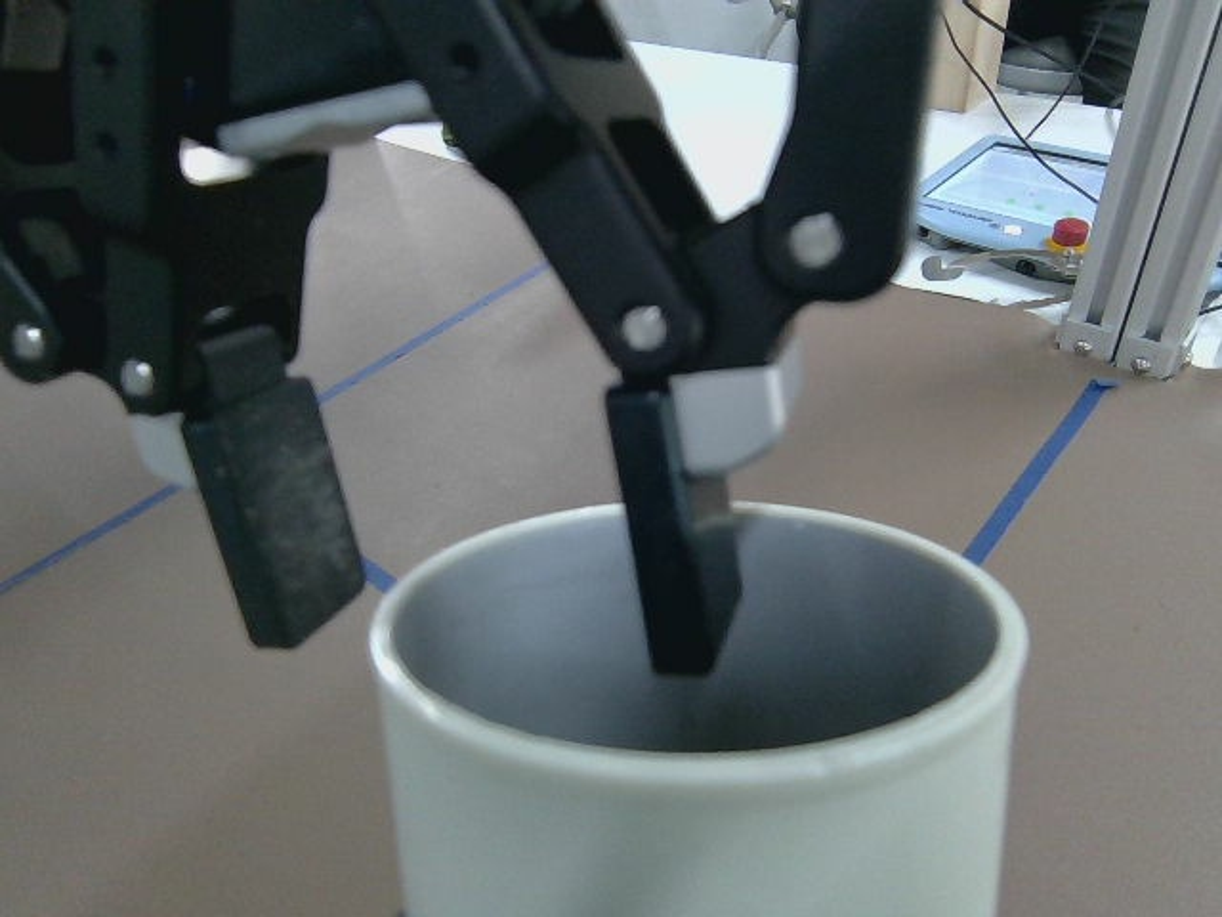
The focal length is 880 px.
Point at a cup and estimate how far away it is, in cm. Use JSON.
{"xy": [821, 778], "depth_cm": 9.6}
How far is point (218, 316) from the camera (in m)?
0.142
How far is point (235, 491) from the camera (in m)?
0.142
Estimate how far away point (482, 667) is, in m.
0.154
